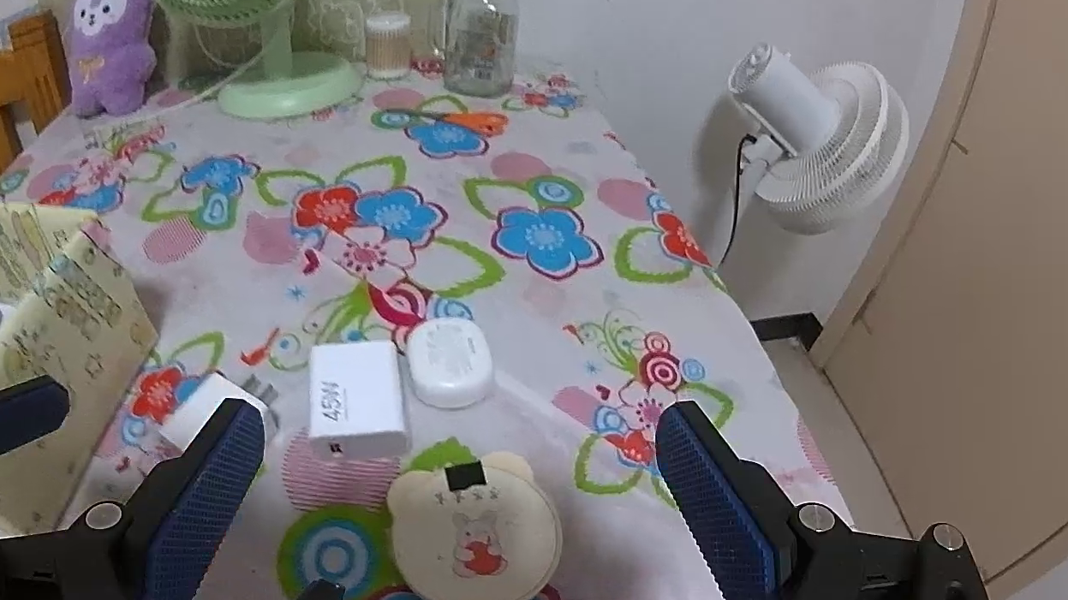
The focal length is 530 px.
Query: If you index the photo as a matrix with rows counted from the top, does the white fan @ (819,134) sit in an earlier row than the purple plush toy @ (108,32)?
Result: no
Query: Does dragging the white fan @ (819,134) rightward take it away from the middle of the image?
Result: yes
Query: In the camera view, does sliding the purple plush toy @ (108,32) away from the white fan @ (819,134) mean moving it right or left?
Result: left
